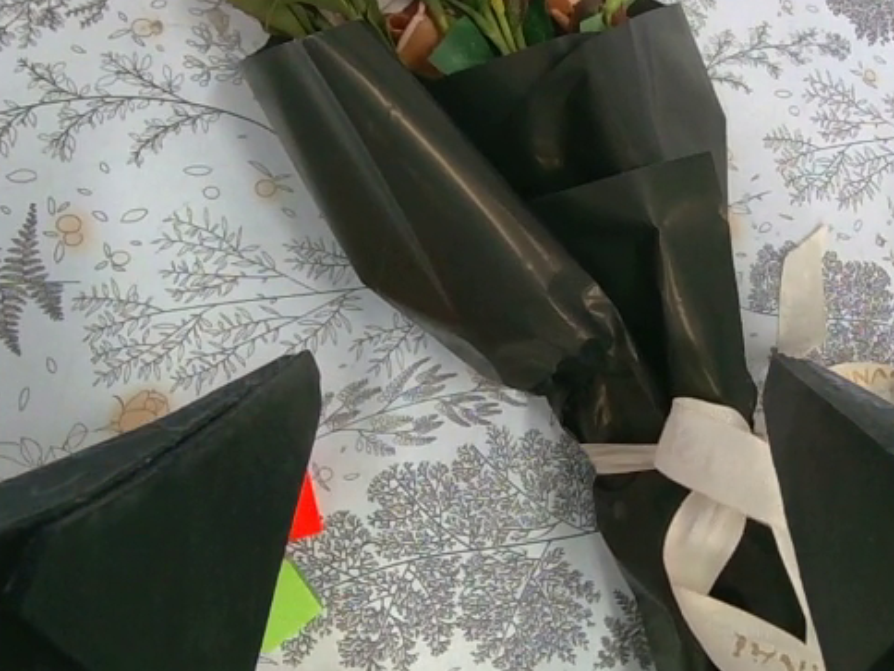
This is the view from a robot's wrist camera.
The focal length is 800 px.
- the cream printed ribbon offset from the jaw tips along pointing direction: 57mm.
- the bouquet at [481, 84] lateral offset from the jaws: Left 24mm.
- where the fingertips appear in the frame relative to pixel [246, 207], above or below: Below.
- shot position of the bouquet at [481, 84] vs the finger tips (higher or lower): Higher.
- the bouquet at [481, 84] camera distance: 292mm.
